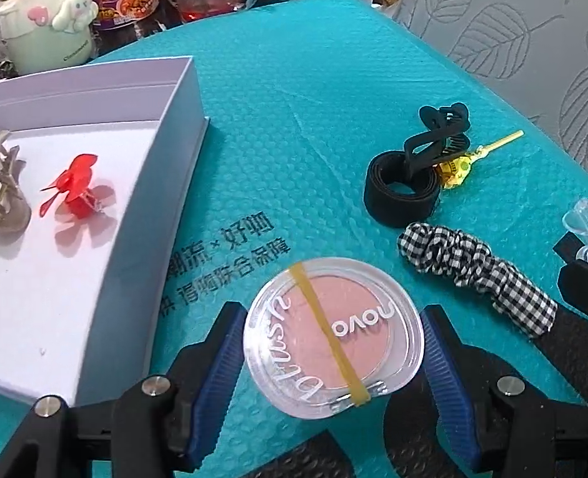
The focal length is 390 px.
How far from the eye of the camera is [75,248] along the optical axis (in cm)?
21.3

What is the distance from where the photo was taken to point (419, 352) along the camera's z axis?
0.111 meters

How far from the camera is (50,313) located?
7.45 inches

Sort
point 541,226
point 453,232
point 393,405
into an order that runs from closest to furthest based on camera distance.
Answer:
point 393,405 < point 453,232 < point 541,226

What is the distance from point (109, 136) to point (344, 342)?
0.249 meters

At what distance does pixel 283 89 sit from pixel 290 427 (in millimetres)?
246

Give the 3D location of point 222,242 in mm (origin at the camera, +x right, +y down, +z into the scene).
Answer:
(-41, 2, 218)

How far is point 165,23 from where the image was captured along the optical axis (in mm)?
408

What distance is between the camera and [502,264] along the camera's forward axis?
17.4 centimetres

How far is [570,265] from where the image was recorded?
123 millimetres

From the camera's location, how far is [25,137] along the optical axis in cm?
27.4

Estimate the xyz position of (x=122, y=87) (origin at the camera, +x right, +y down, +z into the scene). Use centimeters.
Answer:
(-13.1, -11.0, 25.1)

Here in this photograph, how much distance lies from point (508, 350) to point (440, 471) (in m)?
0.074

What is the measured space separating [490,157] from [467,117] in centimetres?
3.4

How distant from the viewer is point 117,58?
0.324 meters

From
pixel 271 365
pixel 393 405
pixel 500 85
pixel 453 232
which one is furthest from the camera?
pixel 500 85

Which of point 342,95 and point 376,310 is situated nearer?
point 376,310

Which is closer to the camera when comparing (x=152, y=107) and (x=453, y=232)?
(x=453, y=232)

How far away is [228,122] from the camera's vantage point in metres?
0.275

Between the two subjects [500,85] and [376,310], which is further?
[500,85]

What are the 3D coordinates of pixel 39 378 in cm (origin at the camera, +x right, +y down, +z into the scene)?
(-14.1, 7.9, 16.8)

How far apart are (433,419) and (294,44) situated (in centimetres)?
32.2

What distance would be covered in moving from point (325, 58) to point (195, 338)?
25.9 centimetres
